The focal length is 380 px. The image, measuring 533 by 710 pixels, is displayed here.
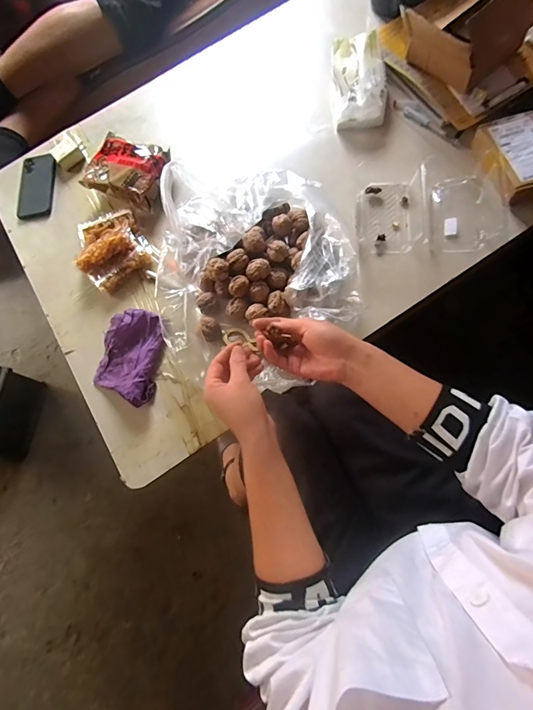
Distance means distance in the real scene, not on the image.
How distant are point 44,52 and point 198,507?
3.808 ft

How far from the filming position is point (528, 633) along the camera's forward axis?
0.233 metres

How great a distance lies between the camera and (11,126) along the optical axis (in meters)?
0.905

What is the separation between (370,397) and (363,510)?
7.00 inches

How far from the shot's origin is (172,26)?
105.1 cm

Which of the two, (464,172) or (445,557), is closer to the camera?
(445,557)

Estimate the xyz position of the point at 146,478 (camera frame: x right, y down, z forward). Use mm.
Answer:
(-187, 193, 595)

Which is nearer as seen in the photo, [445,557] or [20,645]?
[445,557]

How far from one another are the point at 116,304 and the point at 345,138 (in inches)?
21.34

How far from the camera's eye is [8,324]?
1.194 meters

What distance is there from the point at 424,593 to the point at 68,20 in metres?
1.263

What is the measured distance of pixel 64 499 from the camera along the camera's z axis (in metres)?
1.061

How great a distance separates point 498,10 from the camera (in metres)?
0.646

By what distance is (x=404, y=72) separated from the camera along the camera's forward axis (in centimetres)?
73.7

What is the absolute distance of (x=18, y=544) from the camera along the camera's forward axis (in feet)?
3.400

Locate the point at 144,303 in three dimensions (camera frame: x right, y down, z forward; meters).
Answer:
(-0.225, -0.095, 0.702)

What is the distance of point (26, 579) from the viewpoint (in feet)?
3.288

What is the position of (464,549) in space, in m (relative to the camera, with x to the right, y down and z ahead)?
(0.163, 0.160, 0.314)

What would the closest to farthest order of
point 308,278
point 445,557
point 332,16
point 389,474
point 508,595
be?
point 508,595 → point 445,557 → point 389,474 → point 308,278 → point 332,16

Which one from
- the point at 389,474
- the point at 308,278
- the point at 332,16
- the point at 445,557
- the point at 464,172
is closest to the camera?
the point at 445,557

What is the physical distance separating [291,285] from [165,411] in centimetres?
29.1

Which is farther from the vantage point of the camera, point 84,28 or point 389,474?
point 84,28

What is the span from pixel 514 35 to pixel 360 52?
0.267 meters
